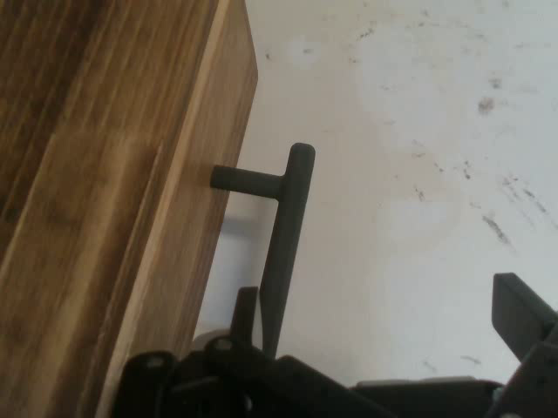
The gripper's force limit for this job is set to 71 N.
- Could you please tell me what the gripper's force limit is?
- 71 N
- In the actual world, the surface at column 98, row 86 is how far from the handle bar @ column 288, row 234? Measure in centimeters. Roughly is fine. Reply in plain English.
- Measured point to point, the surface at column 98, row 86 and the handle bar @ column 288, row 234 are 12 cm apart.
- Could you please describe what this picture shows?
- A dark gripper is positioned around a dark bar handle fixed to a piece of brown wooden furniture, with a pale, scuffed surface behind it.
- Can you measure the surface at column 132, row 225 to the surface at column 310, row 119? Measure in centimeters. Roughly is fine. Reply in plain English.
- Taking depth into account, the surface at column 132, row 225 and the surface at column 310, row 119 are 20 cm apart.
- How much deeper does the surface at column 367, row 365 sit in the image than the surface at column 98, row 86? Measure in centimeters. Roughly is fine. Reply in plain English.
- Along the viewing axis, the surface at column 367, row 365 lies beyond the surface at column 98, row 86 by 8 cm.
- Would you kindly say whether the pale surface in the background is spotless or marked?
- It is marked with dark scuffs and spots.
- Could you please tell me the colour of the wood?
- Brown
